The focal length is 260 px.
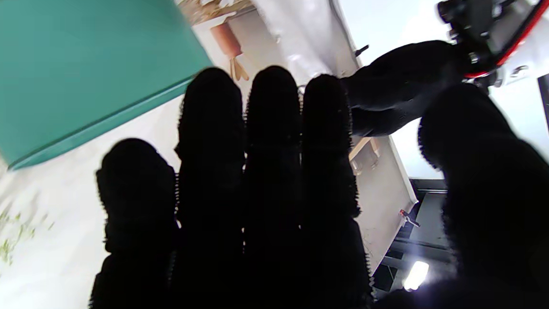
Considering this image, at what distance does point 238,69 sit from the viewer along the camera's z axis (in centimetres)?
80.5

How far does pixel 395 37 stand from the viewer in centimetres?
121.0

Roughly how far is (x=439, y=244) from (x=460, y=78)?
2.95 meters

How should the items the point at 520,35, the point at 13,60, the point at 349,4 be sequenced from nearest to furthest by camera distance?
the point at 520,35
the point at 13,60
the point at 349,4

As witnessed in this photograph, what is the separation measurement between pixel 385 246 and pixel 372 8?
1.06 m

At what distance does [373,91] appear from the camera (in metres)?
0.21

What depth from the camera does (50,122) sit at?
0.776 feet

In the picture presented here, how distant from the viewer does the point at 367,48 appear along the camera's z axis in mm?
1140

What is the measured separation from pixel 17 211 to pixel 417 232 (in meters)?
3.13

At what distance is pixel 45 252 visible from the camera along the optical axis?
525mm

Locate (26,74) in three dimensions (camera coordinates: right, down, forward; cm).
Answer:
(-22.4, -7.2, 23.1)

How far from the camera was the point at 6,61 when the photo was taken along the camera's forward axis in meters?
0.23

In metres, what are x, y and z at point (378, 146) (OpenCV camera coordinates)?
(0.473, -0.038, 1.199)

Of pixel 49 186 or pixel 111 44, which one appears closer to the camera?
pixel 111 44

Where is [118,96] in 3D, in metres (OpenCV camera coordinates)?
(-0.155, -0.058, 0.259)

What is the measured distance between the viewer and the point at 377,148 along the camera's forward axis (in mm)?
1192

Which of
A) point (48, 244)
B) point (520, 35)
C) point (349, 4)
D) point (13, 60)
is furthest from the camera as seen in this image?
point (349, 4)

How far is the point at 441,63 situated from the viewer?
228mm

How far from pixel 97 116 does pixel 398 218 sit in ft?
4.36

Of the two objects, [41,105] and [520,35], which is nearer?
[520,35]

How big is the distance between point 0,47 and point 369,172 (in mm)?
1138

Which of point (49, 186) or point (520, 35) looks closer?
point (520, 35)

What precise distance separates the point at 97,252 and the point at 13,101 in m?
0.47
